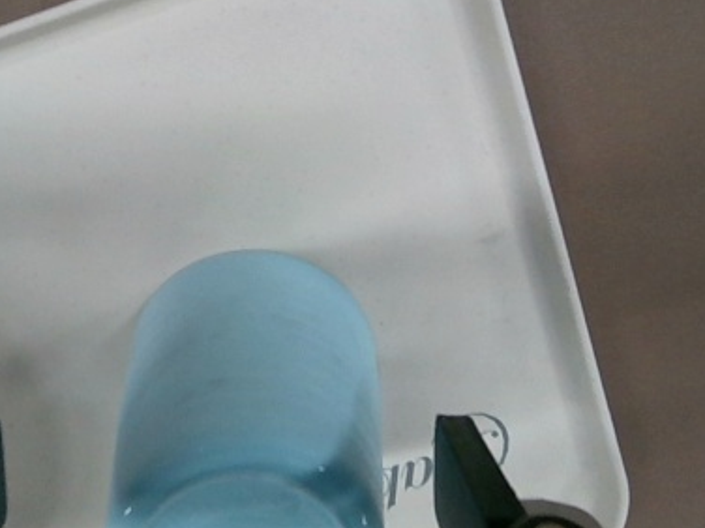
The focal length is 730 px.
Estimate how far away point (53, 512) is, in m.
0.229
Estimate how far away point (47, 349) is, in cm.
21.8
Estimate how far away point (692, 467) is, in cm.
23.1
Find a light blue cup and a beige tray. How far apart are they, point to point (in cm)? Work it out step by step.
Light blue cup: at (248, 420), depth ≈ 14.1 cm
Beige tray: at (375, 75), depth ≈ 20.3 cm
Gap in the image plane ≈ 8.2 cm
Depth gap = 20.3 − 14.1 = 6.2 cm
Total distance = √(gap in the image plane² + depth gap²) = √(8.2² + 6.2²) = 10.3 cm
